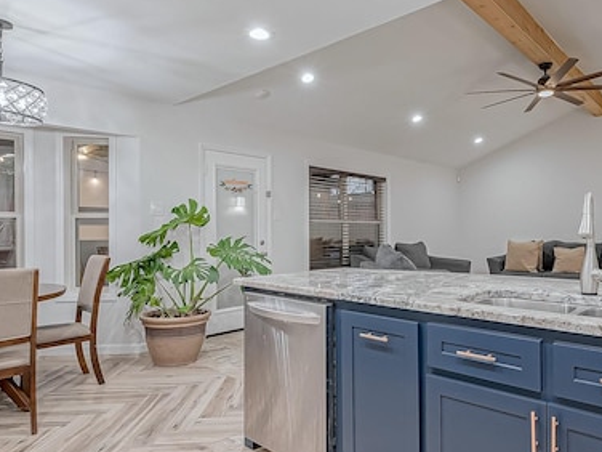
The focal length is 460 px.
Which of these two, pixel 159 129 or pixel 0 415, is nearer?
pixel 0 415

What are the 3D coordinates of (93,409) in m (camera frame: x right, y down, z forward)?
(-1.33, 1.19, 3.12)

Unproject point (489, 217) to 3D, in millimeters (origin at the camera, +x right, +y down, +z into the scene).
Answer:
(3467, -159, 8224)

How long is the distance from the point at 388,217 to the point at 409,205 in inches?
25.0

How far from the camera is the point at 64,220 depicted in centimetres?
437

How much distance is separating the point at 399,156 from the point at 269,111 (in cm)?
285

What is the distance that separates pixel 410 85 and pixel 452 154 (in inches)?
117

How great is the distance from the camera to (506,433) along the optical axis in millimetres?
1439

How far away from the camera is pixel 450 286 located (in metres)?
2.11

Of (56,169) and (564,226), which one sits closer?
(56,169)

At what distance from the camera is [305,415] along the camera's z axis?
2.11 meters

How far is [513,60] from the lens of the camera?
16.9ft

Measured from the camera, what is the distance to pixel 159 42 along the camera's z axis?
3126mm

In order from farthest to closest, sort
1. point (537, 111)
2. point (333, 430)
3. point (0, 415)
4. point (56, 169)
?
1. point (537, 111)
2. point (56, 169)
3. point (0, 415)
4. point (333, 430)

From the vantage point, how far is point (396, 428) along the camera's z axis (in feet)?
5.80

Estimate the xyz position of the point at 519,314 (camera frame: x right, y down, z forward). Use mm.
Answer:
(690, 279, 1400)

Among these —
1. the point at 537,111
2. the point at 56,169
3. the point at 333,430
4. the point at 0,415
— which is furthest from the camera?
the point at 537,111

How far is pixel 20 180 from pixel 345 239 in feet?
12.8

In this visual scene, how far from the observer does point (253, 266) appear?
13.7 ft

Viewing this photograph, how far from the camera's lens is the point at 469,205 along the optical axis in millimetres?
8468

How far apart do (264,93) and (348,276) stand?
281cm

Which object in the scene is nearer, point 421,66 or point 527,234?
point 421,66

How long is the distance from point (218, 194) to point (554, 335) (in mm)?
4100
